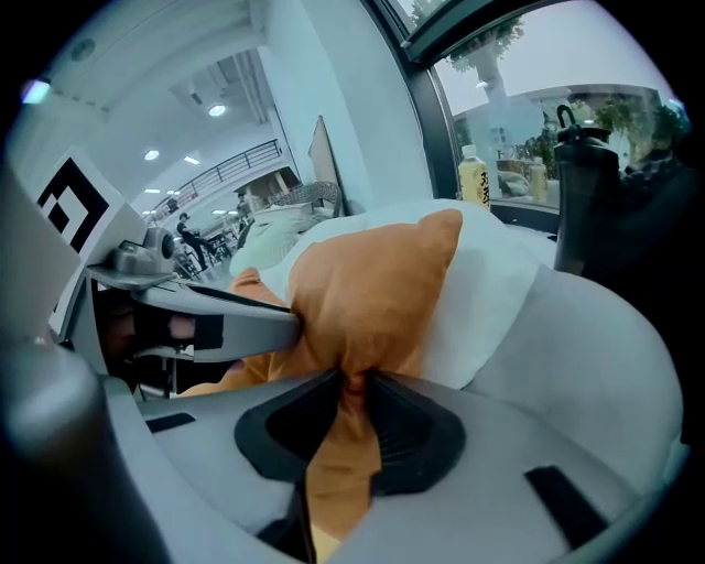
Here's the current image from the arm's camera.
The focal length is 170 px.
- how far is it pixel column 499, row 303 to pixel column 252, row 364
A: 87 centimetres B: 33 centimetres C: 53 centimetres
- B
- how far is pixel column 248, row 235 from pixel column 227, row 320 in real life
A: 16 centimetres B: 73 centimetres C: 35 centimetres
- B
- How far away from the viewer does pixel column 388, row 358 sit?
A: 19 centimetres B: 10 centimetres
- B
